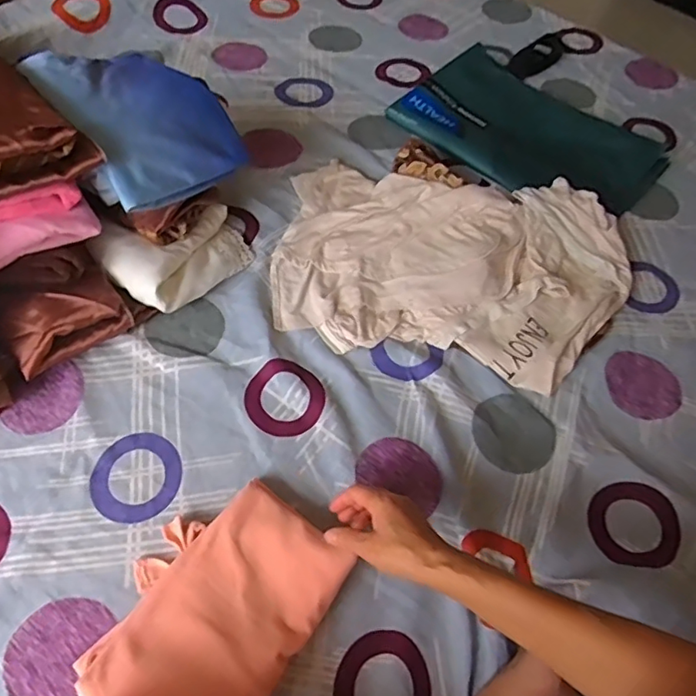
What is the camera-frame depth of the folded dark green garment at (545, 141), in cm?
89.9
